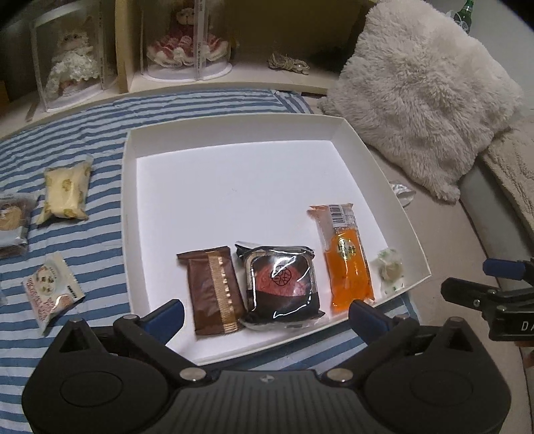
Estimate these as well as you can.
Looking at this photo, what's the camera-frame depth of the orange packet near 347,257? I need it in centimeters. Approximately 26.5 cm.
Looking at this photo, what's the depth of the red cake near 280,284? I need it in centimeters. Approximately 23.3 cm.
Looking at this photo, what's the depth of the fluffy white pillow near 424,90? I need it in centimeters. Approximately 30.7 cm.
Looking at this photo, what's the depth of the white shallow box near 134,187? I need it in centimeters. Approximately 26.1 cm.
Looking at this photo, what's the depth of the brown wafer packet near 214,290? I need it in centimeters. Approximately 23.4 cm.
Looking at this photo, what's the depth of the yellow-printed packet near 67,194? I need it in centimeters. Approximately 22.1 cm.
